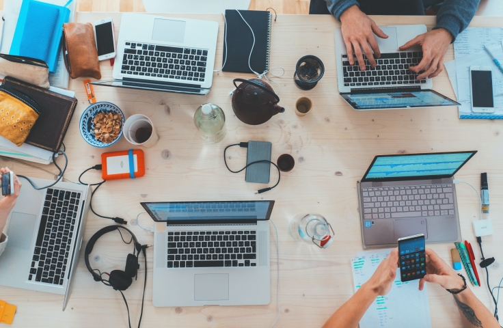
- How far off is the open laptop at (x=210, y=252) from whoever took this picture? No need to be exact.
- 1059 mm.
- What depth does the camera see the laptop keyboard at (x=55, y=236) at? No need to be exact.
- 1036 mm.
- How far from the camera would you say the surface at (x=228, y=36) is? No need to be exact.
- 1160 mm.
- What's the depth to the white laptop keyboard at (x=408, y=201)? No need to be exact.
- 1098 mm.
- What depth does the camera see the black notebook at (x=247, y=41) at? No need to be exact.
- 1160 mm.
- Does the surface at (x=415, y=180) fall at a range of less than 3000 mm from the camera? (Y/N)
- Y.
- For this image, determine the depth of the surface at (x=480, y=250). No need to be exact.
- 1098 mm.
